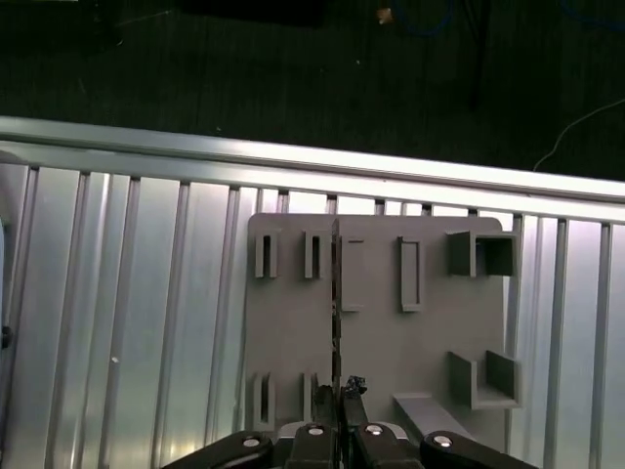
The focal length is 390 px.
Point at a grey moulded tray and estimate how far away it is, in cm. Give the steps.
Location: (420, 292)
Edges: (245, 328), (502, 332)
Span in pixels = sqrt((502 - 245)^2 + (332 - 328)^2) = 257 px
True span ≈ 20.6 cm
Depth = focal length * true span / span in pixels = 390 * 20.6 / 257 = 31.3 cm
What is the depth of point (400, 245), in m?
0.306
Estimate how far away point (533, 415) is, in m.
0.318
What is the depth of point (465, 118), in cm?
118.8
